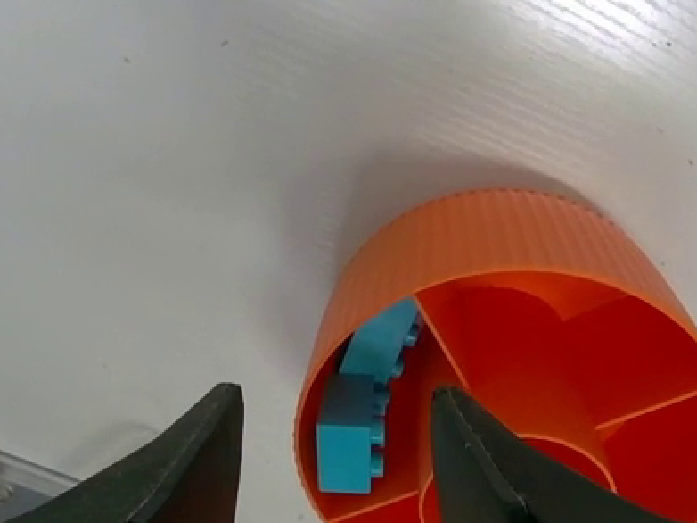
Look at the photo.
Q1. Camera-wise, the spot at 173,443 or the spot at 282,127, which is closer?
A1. the spot at 173,443

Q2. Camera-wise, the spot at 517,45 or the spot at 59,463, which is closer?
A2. the spot at 517,45

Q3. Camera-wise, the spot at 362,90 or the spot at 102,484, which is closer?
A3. the spot at 102,484

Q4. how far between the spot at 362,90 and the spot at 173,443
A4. 20.2 cm

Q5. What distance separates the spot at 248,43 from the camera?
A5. 27.7 cm

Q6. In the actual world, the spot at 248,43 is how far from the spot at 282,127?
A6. 3.5 cm

